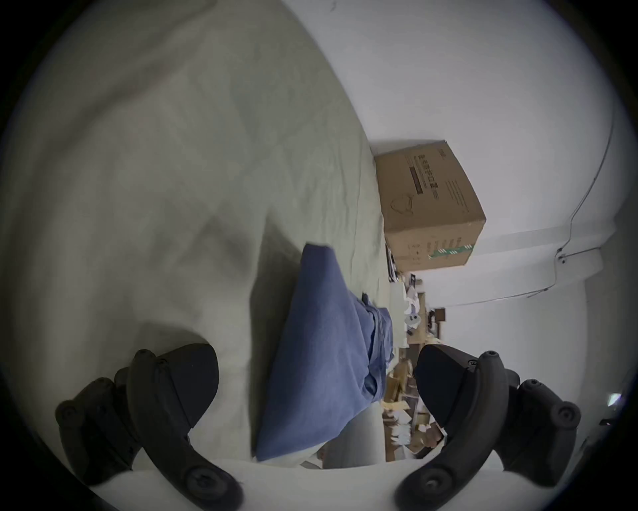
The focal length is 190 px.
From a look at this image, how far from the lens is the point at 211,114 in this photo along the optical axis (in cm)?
9.2

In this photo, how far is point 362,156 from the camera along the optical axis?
1.962ft

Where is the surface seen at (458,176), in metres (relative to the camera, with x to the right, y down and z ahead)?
(0.713, -0.410, 0.746)

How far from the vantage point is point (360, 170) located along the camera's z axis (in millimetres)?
510

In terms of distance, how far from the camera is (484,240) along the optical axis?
1576mm

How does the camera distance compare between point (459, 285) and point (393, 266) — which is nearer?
point (393, 266)

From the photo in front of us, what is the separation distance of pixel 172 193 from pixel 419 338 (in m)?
1.956

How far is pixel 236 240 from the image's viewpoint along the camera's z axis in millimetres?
113

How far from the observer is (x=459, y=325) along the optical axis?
2528 millimetres

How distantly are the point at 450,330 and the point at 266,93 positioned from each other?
11.869 feet

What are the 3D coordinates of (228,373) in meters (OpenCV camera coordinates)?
(-0.055, 0.071, 0.092)

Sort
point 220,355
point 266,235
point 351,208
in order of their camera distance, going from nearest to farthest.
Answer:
point 220,355 → point 266,235 → point 351,208

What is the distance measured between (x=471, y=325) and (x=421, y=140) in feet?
10.373

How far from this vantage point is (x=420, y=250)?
35.77 inches

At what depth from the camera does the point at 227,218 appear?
0.107 m

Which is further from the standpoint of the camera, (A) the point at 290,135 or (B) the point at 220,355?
(A) the point at 290,135

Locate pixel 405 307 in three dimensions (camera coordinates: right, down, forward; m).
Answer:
(0.357, 0.213, 0.719)

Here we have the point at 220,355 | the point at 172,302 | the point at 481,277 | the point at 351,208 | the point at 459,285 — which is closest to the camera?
the point at 172,302

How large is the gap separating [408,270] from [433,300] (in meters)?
2.243

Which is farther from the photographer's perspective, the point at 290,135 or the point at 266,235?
the point at 290,135

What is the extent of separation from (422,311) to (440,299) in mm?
1555

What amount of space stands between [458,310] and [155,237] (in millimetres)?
3694

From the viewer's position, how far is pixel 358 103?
0.761m
